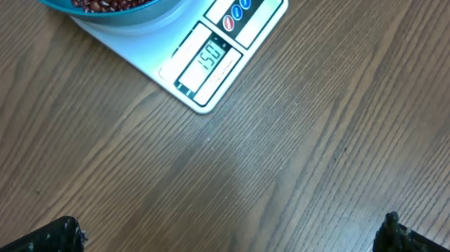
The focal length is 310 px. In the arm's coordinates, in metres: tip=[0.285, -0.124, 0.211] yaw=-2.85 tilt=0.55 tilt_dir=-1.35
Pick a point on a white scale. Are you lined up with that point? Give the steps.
White scale: pixel (192, 47)
Spot straight below the gripper: (222, 179)
Gap right in the picture ≈ -0.031 m
Gap up in the picture ≈ 0.128 m
Picture right, in the arm's axes = (cos(yaw), sin(yaw)) = (cos(-2.85), sin(-2.85)) = (-0.958, -0.287)
Picture up, in the arm's axes = (-sin(yaw), cos(yaw)) = (0.287, -0.958)
Move = gap right × picture right + gap up × picture up = -0.031 × (-0.958, -0.287) + 0.128 × (0.287, -0.958) = (0.066, -0.114) m
New position = tip + move = (0.285, -0.124) + (0.066, -0.114) = (0.351, -0.238) m
Length of the move = √(0.066² + (-0.114)²) = 0.132 m
Lined up (within 0.02 m)? 0.132 ≥ 0.02, so no
